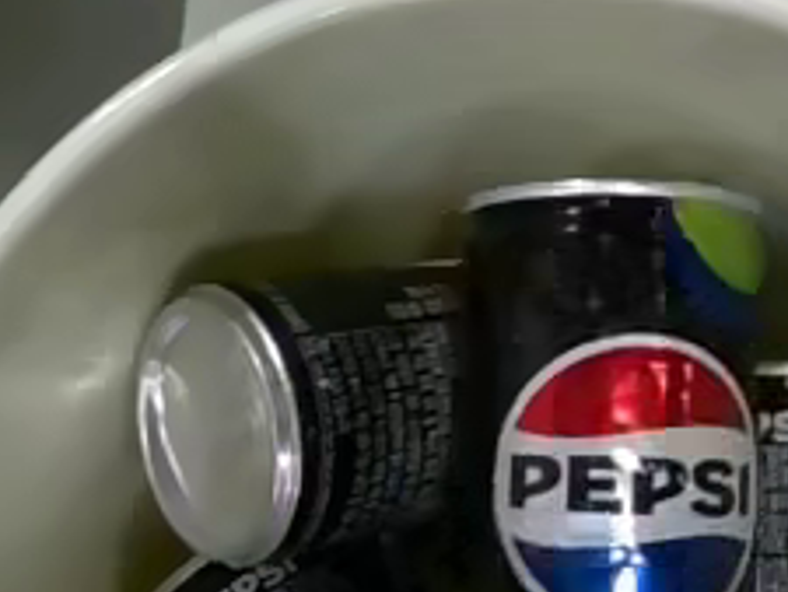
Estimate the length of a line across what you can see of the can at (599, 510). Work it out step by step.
Real size: about 5.1 cm
Edges: (460, 509), (754, 513)
Size in the image = sqrt((754 - 460)^2 + (513 - 509)^2) = 294 px
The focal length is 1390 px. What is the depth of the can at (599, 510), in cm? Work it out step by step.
Distance from the camera = focal length * real size / size in the image = 1390 * 5.1 / 294 = 24.1 cm
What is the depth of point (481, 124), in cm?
24.6
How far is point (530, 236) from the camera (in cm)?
23.8
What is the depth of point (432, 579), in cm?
27.6
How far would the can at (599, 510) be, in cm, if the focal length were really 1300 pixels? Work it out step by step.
Distance from the camera = focal length * real size / size in the image = 1300 * 5.1 / 294 = 22.6 cm
